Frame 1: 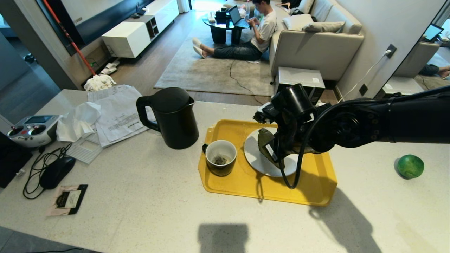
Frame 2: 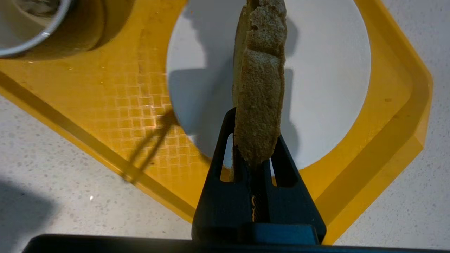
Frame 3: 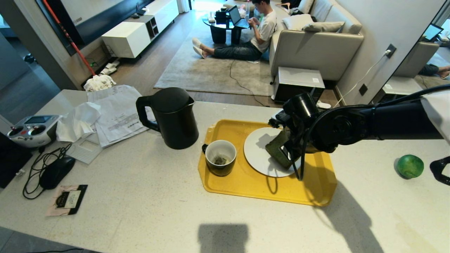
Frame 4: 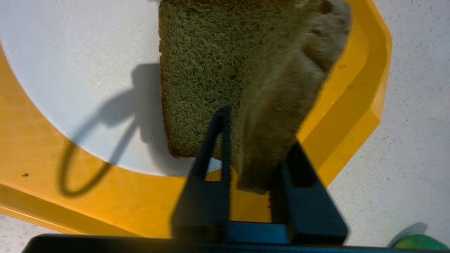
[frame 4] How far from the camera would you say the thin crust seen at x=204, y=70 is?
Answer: 0.138 m
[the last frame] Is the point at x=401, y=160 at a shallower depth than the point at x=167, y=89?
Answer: No
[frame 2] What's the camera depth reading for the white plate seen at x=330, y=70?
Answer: 0.229 m
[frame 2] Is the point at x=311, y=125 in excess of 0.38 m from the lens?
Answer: No
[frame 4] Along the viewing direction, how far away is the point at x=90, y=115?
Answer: 0.149 m
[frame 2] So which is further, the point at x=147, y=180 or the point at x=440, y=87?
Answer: The point at x=440, y=87
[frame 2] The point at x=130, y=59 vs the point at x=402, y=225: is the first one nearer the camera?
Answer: Yes
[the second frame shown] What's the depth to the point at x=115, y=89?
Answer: 0.209 m
